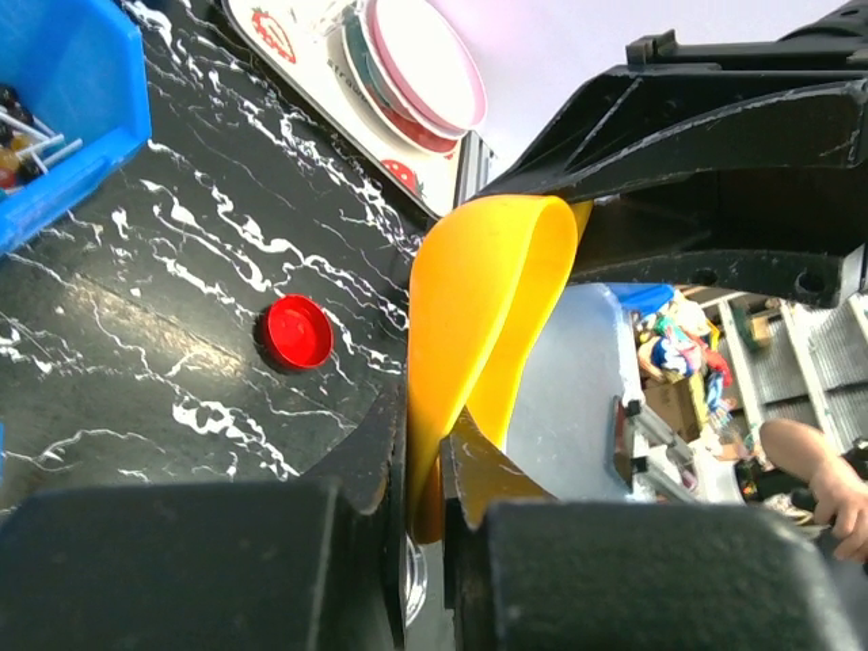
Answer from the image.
Measure the straight-line distance from the blue plastic bin at [73, 54] to the red lid at [300, 339].
24.4 cm
I'm about to grab the red lid. How wide is it?
6.4 cm
Tell me which of the red lid and the yellow scoop is more distant from the lens.
The red lid
